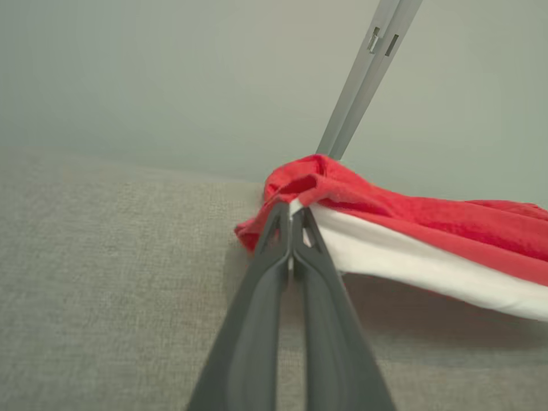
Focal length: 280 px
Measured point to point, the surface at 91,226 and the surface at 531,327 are 0.362 m apart.
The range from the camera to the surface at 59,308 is 0.146 m.
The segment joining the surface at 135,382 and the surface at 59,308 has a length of 0.057 m.
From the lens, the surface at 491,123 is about 0.538 m away.
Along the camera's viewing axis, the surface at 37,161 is 0.228 m out.
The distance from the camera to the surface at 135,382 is 0.131 m.
